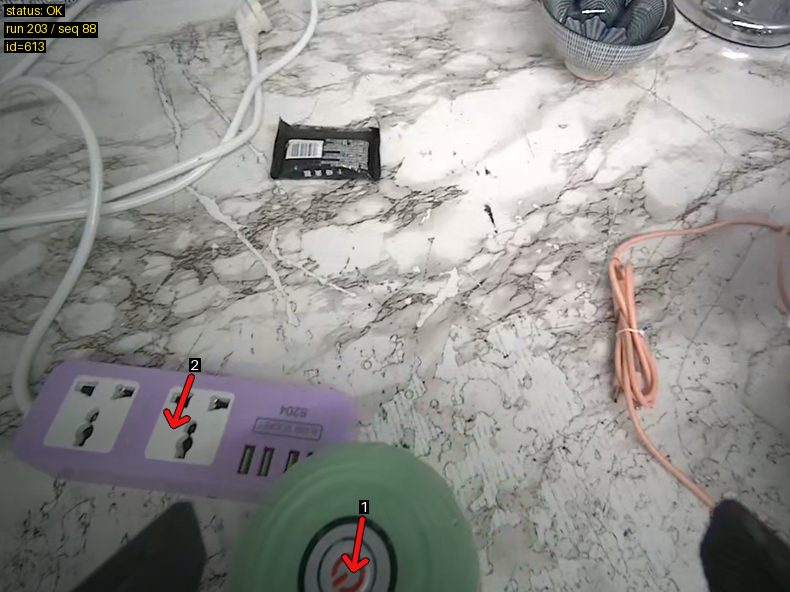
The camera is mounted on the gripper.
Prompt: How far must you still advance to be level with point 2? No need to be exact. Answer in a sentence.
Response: The approach depth from the fingertips to point 2 is about 12 cm.

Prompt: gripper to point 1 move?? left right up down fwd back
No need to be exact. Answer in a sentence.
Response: The gripper-frame move from the fingertips to point 1 is 3 cm to the left, 6 cm down and 3 cm forward.

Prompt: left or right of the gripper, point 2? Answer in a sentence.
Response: Point 2 lies to the gripper's left.

